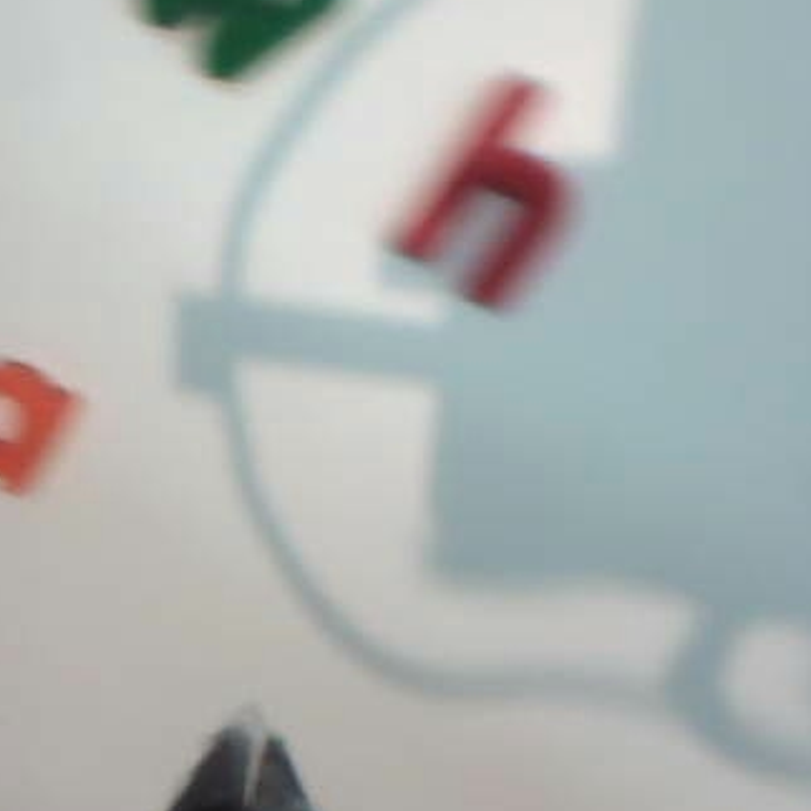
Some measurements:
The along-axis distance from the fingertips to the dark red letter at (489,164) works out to 0.095 m.
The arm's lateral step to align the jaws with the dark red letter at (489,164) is 0.027 m right.
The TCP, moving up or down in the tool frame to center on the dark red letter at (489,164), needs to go 0.013 m up.
